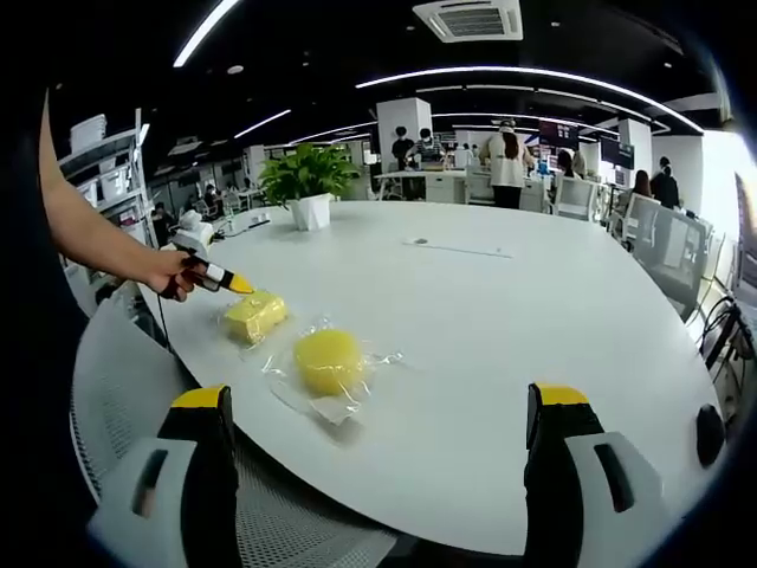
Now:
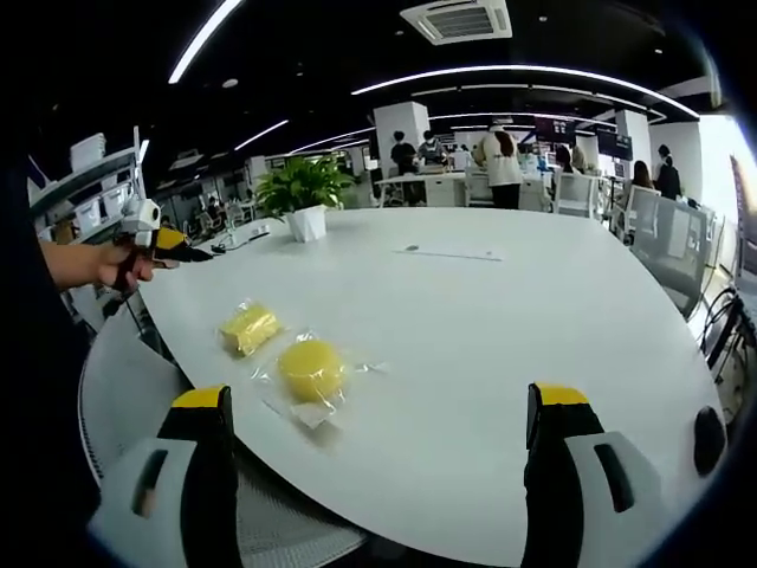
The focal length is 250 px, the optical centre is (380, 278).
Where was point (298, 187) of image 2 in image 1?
[306, 174]
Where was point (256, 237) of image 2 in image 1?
[255, 225]
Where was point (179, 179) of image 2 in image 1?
[177, 165]
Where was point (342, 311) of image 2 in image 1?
[355, 301]
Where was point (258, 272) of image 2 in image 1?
[261, 259]
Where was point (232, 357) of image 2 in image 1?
[239, 346]
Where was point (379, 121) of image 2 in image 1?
[381, 115]
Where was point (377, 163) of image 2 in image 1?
[377, 158]
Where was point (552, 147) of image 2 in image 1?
[554, 151]
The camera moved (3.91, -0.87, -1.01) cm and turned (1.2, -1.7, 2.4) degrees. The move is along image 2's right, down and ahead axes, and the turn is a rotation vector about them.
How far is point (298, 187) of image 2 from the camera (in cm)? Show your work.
In image 1: (306, 174)
Lens distortion: too large to triangulate
Depth by eye ≈ 76.7 cm
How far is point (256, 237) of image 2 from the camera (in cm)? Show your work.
In image 1: (255, 225)
Lens distortion: too large to triangulate
Depth by eye ≈ 116.8 cm
